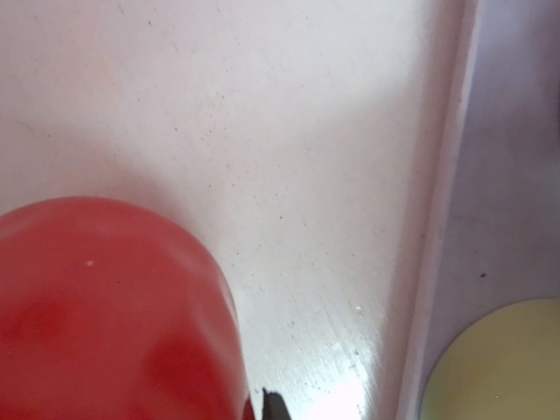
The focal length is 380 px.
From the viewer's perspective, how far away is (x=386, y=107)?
0.415ft

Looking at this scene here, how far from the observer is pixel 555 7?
12.4 centimetres

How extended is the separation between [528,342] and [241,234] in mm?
94

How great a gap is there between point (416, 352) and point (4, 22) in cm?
17.0

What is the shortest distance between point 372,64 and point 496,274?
0.080 meters

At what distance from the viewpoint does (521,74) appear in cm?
12.7

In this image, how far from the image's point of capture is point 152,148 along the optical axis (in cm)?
12.2

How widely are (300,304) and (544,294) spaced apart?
0.085 metres

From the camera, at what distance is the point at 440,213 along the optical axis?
0.418 feet

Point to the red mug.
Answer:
(50, 368)

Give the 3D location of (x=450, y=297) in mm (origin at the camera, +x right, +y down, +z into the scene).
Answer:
(58, 28, 140)

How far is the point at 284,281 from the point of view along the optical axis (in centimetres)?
13.6

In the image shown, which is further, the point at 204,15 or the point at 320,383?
the point at 320,383

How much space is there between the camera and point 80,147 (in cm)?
12.0

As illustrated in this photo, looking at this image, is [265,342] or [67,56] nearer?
[67,56]

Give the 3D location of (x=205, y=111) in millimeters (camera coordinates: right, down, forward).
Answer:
(-24, -30, 122)

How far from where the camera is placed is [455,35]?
12.3cm

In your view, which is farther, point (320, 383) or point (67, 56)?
point (320, 383)
